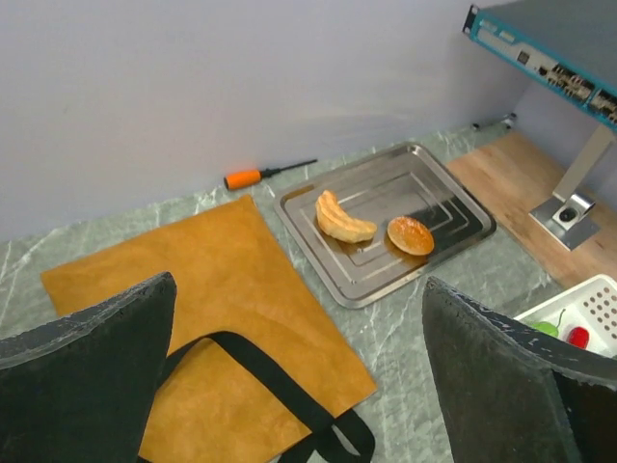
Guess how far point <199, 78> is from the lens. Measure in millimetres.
Maybe 578 millimetres.
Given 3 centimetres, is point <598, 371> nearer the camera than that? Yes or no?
no
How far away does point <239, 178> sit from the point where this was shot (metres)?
Approximately 0.743 metres.
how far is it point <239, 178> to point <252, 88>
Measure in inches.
My estimate is 6.8 inches.
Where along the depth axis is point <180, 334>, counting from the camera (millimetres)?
Looks like 563 millimetres.
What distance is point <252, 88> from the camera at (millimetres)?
Roughly 627 millimetres from the viewpoint.
